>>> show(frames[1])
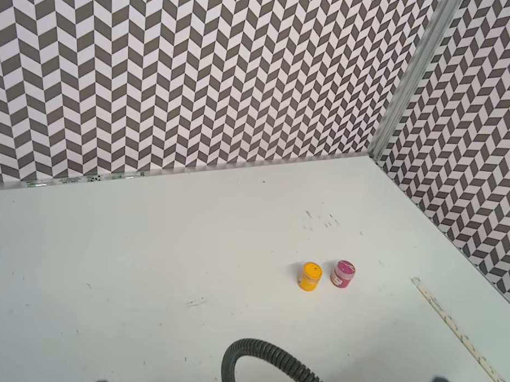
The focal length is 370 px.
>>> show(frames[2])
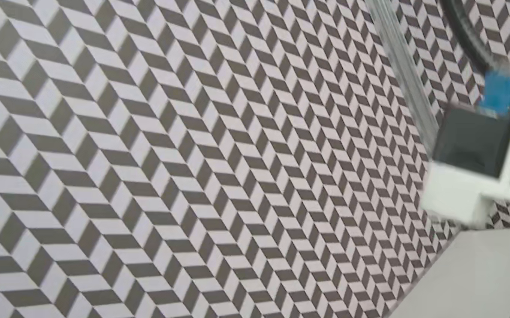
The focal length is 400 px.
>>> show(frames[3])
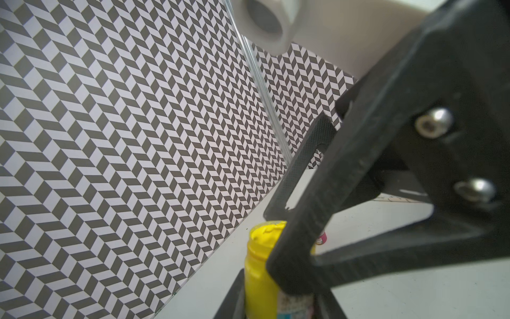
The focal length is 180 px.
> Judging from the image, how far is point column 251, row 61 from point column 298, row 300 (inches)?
31.5 inches
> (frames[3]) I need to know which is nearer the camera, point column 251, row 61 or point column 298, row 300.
point column 298, row 300
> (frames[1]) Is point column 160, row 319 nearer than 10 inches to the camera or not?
nope
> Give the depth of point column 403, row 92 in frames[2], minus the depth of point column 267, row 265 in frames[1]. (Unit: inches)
5.3 inches
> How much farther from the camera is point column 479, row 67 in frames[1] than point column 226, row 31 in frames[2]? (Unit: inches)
5.8 inches
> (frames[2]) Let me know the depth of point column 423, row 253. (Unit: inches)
29.8 inches
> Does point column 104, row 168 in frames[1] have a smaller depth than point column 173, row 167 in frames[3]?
nope
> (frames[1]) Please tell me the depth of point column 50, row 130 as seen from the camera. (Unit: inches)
24.6 inches
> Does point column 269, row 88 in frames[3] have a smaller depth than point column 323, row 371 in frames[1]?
nope
